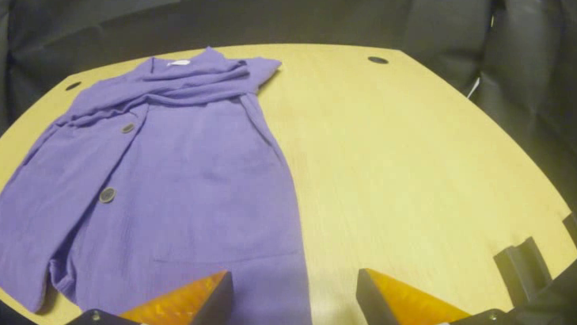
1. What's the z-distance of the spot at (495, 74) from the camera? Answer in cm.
approximately 52.8 centimeters
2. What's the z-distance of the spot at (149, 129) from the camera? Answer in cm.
approximately 30.8 centimeters
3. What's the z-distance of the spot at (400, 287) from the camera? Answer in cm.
approximately 11.0 centimeters
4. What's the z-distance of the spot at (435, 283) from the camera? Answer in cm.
approximately 15.9 centimeters
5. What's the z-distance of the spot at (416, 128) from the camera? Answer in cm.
approximately 32.8 centimeters
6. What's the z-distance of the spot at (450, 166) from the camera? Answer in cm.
approximately 26.7 centimeters
